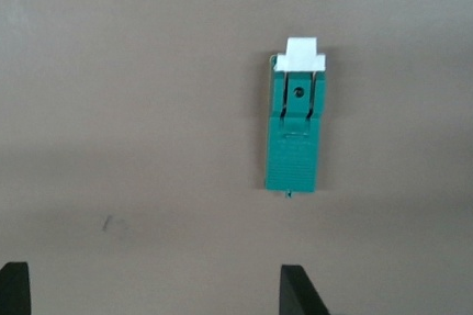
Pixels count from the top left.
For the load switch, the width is 0.05 meters.
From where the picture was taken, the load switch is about 0.36 meters away.
